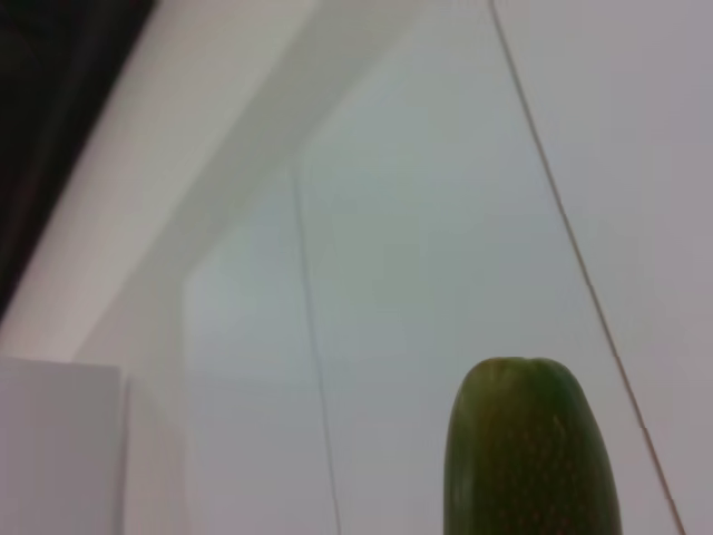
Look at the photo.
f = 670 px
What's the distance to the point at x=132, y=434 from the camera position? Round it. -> approximately 118 centimeters
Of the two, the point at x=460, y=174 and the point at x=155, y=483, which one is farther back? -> the point at x=155, y=483
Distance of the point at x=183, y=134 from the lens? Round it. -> approximately 118 centimeters
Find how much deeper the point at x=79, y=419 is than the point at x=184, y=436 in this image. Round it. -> approximately 34 centimeters
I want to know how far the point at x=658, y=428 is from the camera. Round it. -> approximately 40 centimeters
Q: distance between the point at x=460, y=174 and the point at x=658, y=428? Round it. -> approximately 27 centimeters
